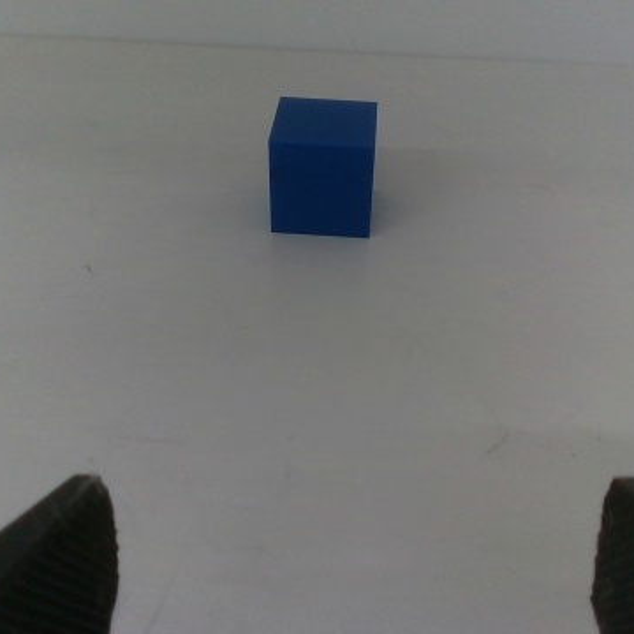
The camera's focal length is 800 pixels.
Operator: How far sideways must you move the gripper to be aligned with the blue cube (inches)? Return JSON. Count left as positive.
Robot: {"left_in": 0.2}
